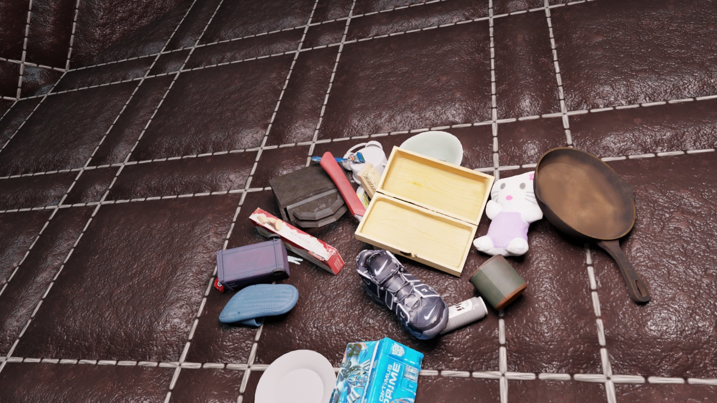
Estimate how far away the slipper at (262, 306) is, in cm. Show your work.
Edge pixels: (225, 305), (295, 305)
True size across the view ≈ 15.9 cm
Size in the image = 295 - 225 = 70 px
Focal length ≈ 510 px
Distance = focal length * true size / size in the image = 510 * 15.9 / 70 = 115.8 cm
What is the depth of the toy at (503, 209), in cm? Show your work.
Edge pixels: (533, 171), (503, 256)
True size across the view ≈ 19.5 cm
Size in the image = sqrt((533 - 503)^2 + (256 - 171)^2) = 90 px
Distance = focal length * true size / size in the image = 510 * 19.5 / 90 = 110.5 cm
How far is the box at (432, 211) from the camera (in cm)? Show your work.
Edge pixels: (376, 188), (478, 224)
True size across the view ≈ 24.8 cm
Size in the image = sqrt((478 - 376)^2 + (224 - 188)^2) = 108 px
Distance = focal length * true size / size in the image = 510 * 24.8 / 108 = 117.1 cm
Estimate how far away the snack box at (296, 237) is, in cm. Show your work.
Edge pixels: (250, 215), (343, 266)
True size across the view ≈ 26.0 cm
Size in the image = sqrt((343 - 250)^2 + (266 - 215)^2) = 106 px
Distance = focal length * true size / size in the image = 510 * 26.0 / 106 = 125.1 cm
